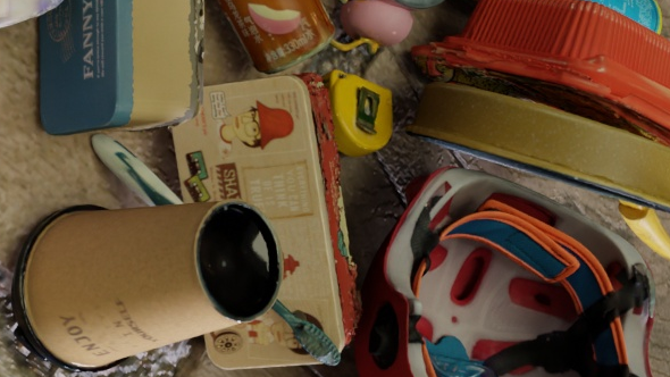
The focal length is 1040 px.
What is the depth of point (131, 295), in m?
0.50
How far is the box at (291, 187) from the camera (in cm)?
63.0
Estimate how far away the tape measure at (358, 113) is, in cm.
71.7
